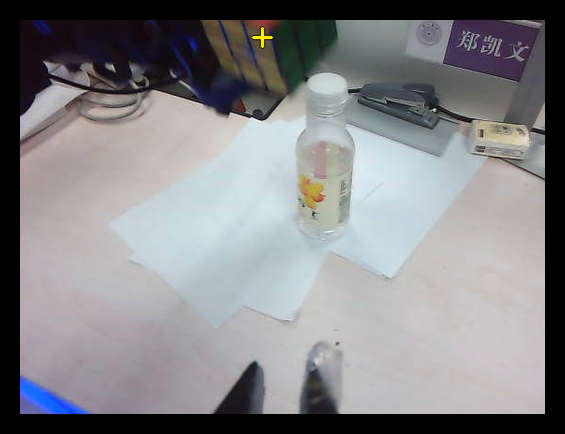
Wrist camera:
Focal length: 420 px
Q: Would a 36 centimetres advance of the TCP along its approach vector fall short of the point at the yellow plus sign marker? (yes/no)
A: No.
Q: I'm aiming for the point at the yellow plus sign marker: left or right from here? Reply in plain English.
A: In this image, the point at the yellow plus sign marker sits on the gripper's left.
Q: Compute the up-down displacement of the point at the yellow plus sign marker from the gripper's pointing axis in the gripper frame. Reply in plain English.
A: Viewed through the wrist-mounted camera, the point at the yellow plus sign marker is displaced vertically from the gripper's boresight by 3.7 centimetres up.
